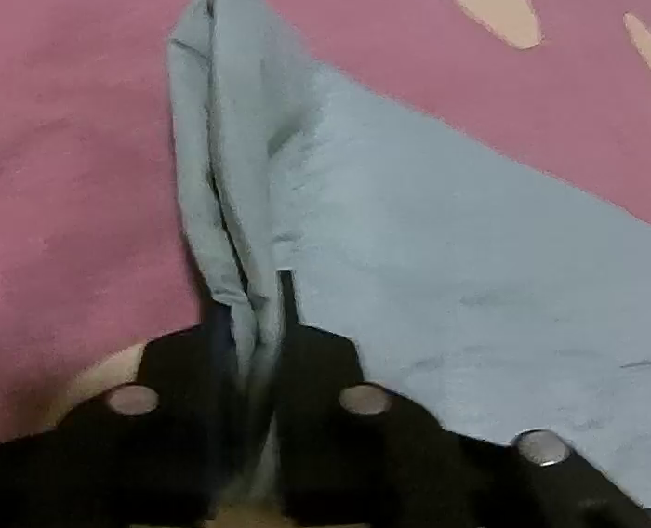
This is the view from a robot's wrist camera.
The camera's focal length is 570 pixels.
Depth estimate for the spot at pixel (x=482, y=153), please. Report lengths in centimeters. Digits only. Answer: 21.2
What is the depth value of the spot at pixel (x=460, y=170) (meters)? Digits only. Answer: 0.202
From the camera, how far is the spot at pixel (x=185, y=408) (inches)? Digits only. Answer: 3.1
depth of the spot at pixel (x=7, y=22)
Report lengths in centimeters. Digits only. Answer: 13.5
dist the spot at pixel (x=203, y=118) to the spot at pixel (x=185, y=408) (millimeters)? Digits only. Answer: 100
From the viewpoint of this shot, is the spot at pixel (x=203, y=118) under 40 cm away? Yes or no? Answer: yes
